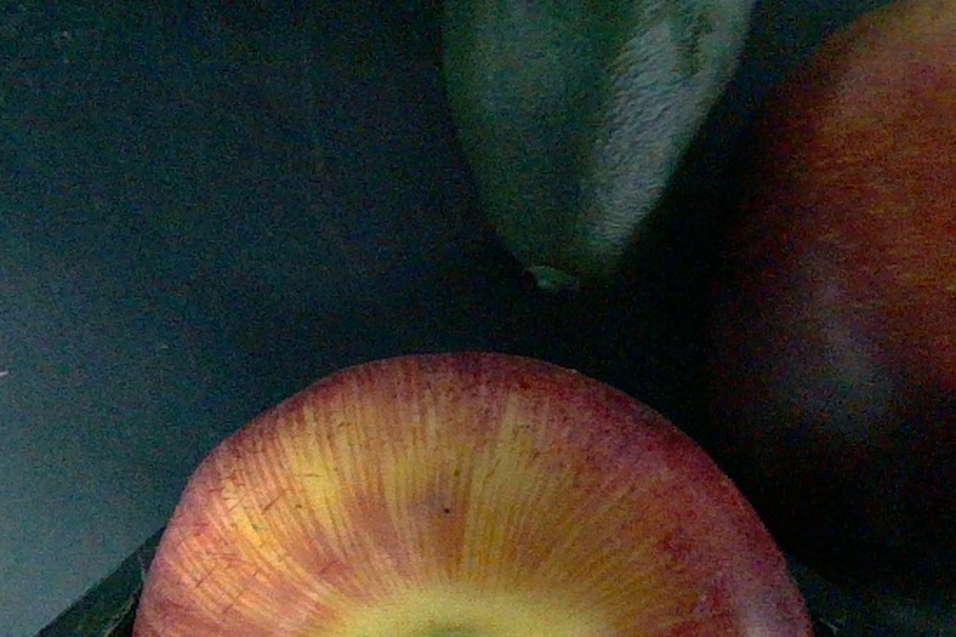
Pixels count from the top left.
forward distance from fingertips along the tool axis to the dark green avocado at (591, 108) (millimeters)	28
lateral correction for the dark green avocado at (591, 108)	right
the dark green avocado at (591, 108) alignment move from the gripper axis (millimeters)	19 to the right and 56 up
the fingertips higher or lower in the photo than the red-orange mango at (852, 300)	lower
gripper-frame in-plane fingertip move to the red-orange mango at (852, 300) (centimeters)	5 to the right and 3 up
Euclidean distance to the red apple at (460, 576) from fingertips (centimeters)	4
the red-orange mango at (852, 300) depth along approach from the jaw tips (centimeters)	1
